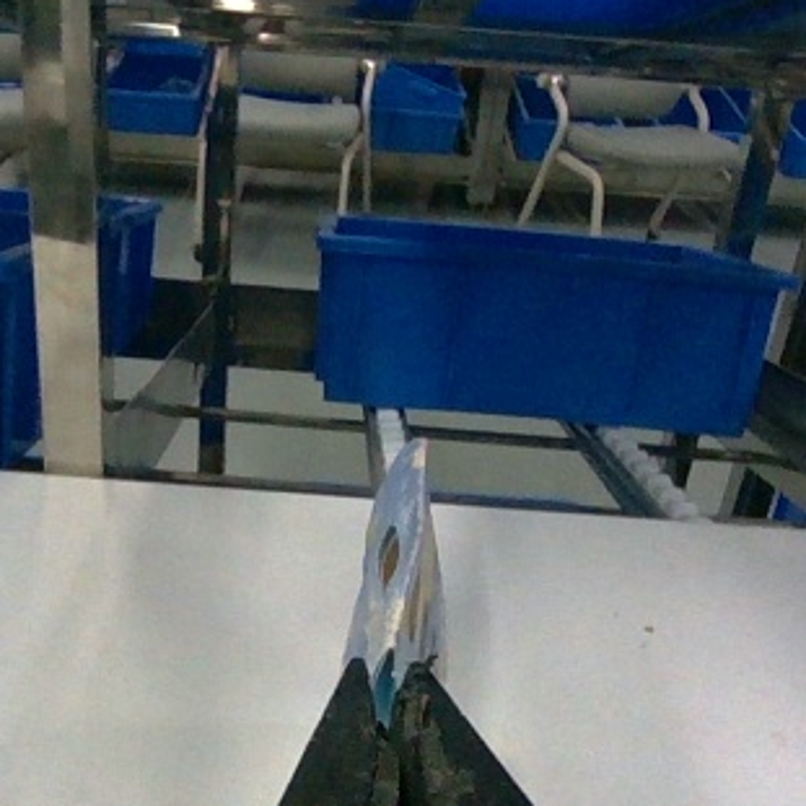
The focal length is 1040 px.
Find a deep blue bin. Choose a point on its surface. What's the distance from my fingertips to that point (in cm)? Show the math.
Where the fingertips would meet: at (384, 690), depth ~ 10.1 cm
Deep blue bin: at (441, 314), depth ~ 104.2 cm
Forward = object depth - fingertip depth = 104.2 - 10.1 = 94.1 cm
Right of the fingertips ~ 14.1 cm
Down from the fingertips ~ -16.3 cm
Straight-line distance = sqrt(forward**2 + right**2 + down**2) = sqrt(94.1**2 + 14.1**2 + (-16.3)**2) = 96.5 cm
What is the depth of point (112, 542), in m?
0.604
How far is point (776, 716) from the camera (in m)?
0.506
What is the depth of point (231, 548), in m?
0.606
